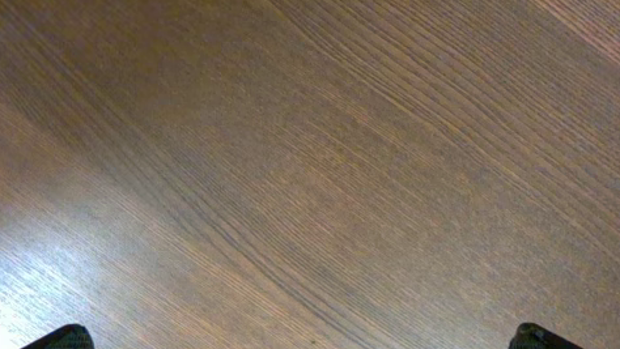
At what distance from the camera does point (294, 157) appear? No need to be exact.
I'd say 0.31 m.
Need depth of point (30, 79) from the camera. No need to be exact.
About 0.33 m.
What is the depth value of point (378, 109)? No need to be exact.
It's 0.30 m away.
